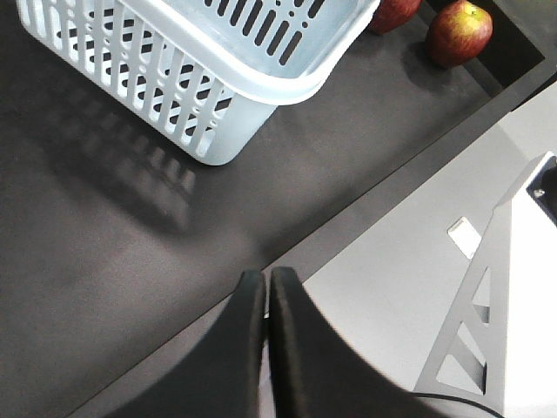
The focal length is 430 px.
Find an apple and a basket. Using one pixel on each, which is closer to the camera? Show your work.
Apple: at (461, 30), depth ≈ 54.9 cm
Basket: at (204, 69), depth ≈ 27.6 cm
Depths: 27.6 < 54.9
Closer to the camera: basket
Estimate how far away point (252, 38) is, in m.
0.46
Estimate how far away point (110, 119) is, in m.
0.38
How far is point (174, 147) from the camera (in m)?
0.39
